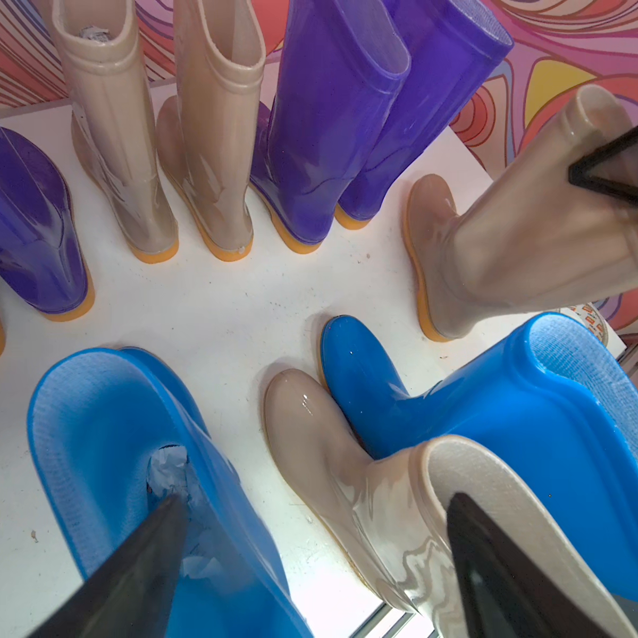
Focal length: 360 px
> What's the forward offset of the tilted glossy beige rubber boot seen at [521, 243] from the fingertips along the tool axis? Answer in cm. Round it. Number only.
29
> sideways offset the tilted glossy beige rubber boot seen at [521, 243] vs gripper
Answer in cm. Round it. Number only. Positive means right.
21
